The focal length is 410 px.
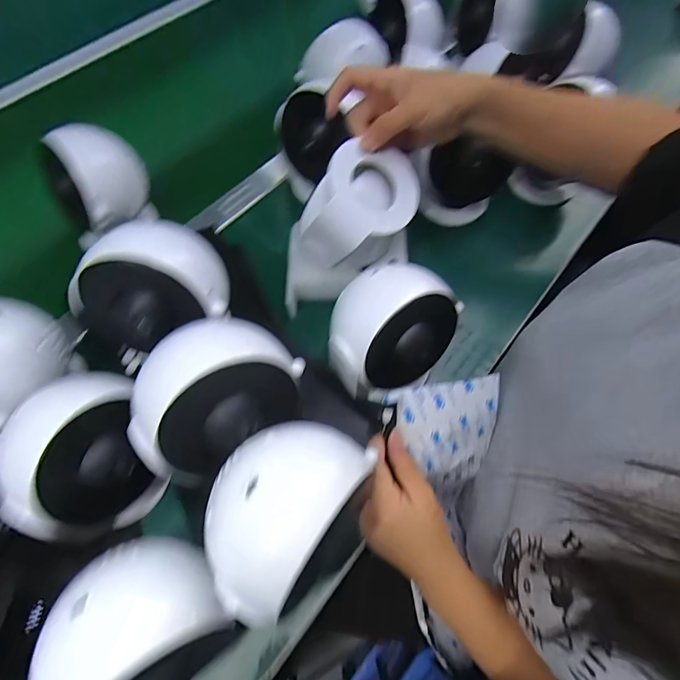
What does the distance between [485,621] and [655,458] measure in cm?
18.1

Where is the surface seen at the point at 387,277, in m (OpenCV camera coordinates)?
(0.038, -0.050, 0.328)

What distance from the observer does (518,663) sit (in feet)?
0.994

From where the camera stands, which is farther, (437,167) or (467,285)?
(467,285)

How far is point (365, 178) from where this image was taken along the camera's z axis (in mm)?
361

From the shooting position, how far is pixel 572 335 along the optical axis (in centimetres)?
27.9

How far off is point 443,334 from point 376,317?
70mm

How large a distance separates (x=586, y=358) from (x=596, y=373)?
1.2 cm

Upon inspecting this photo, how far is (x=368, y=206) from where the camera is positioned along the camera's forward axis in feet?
1.173

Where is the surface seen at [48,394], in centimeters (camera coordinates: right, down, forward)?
(-21.2, 3.9, 29.7)

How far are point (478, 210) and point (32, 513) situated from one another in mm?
508

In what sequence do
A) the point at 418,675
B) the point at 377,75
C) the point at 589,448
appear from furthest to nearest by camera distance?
the point at 418,675 > the point at 377,75 > the point at 589,448

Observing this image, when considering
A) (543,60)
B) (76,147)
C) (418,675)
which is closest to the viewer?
(76,147)

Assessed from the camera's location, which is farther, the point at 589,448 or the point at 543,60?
the point at 543,60

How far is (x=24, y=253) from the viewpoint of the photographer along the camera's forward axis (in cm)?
67.6

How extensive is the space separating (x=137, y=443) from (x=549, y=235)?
1.699ft

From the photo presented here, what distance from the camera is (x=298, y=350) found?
466 mm

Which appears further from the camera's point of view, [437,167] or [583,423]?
[437,167]

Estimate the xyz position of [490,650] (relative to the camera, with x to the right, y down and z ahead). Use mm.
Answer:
(113, 233, 308)

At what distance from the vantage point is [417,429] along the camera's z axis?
34.2 centimetres

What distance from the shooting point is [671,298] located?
0.232m

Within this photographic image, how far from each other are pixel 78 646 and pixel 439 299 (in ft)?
1.015

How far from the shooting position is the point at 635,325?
0.245m
